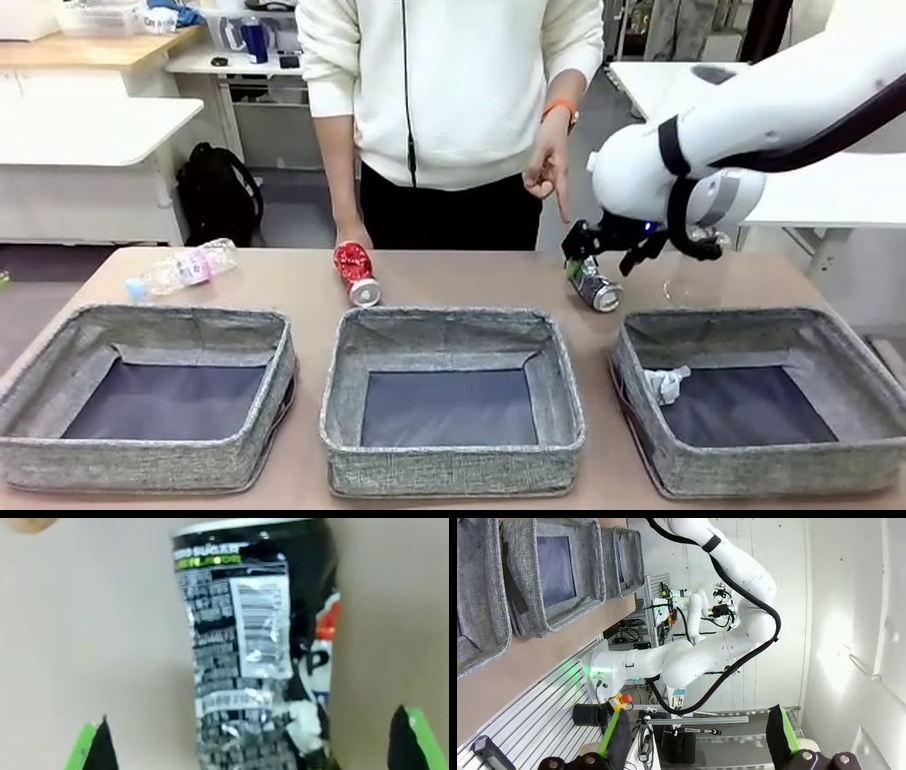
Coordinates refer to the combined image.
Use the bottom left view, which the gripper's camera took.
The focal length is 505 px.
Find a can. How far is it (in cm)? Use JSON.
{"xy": [261, 696], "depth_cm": 14.5}
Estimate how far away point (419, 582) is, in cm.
17.3
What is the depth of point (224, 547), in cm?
13.5
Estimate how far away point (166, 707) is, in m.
0.20
